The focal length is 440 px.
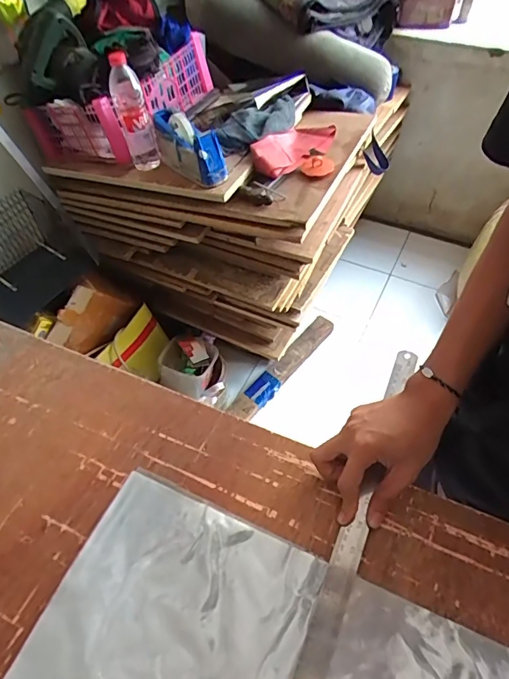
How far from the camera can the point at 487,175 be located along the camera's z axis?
1583 mm

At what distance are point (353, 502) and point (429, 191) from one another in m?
1.529

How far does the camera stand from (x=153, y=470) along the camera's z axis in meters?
0.472

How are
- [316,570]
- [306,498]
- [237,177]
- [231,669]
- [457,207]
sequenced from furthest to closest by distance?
[457,207] → [237,177] → [306,498] → [316,570] → [231,669]

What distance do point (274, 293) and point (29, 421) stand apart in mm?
678

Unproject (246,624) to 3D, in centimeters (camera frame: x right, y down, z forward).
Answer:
(-0.7, 24.9, 38.5)

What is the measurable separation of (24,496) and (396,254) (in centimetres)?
162.3

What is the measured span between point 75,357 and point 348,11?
1181mm

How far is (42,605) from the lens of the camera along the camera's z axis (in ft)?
1.303

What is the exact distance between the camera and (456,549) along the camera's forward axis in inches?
16.41

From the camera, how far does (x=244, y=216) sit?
0.925m

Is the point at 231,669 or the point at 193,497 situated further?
the point at 193,497

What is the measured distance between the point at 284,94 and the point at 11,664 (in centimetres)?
112.8

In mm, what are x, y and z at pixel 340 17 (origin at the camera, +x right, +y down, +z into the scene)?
(225, -845, 1157)

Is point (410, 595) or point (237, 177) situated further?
point (237, 177)

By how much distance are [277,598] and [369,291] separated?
1.441m

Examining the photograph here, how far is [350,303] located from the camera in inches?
64.93

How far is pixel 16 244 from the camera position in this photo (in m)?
0.982

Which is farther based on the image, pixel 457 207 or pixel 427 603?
pixel 457 207

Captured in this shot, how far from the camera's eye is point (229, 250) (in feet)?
3.543

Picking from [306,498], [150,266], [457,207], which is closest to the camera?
[306,498]

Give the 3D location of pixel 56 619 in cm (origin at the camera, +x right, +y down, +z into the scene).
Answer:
(-17.3, 24.3, 38.4)

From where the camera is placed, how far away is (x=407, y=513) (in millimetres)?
440
